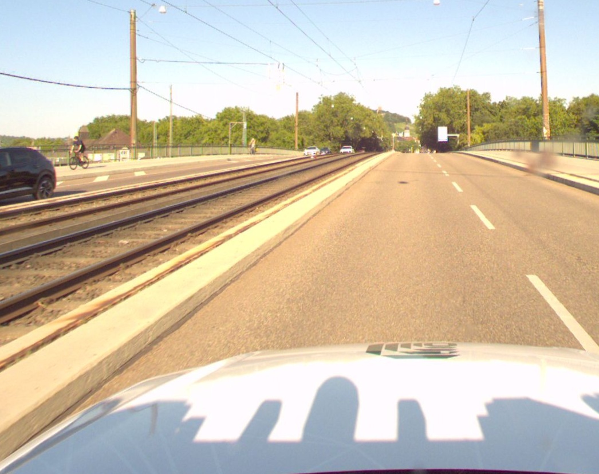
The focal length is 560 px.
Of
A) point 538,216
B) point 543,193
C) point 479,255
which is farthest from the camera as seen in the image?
point 543,193

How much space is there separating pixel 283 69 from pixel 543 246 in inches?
1428

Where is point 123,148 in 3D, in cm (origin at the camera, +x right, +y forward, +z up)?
(-1198, 4172, 638)

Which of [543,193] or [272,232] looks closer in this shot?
[272,232]

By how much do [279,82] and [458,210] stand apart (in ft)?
106

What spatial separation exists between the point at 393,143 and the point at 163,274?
55.5 meters

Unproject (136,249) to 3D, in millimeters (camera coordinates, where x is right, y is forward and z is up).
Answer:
(-1878, 7309, -96)

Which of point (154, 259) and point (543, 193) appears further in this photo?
point (543, 193)

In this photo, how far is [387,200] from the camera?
12.7 meters

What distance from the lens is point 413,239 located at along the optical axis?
793 cm

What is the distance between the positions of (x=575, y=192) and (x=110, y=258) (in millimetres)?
10645

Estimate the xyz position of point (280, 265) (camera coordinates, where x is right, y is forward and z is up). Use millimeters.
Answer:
(-168, 6874, -309)

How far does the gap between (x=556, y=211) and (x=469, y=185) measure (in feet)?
18.8

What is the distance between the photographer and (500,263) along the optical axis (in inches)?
250

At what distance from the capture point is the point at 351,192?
1494cm

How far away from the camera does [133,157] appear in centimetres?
4299

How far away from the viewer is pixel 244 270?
6.80 m

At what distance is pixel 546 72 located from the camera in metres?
36.1

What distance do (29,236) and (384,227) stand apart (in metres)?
5.14

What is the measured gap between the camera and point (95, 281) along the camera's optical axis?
20.7 ft

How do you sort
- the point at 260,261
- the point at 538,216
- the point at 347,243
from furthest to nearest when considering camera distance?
the point at 538,216 > the point at 347,243 > the point at 260,261

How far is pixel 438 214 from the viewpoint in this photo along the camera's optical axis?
1029cm

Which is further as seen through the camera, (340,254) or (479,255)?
(340,254)
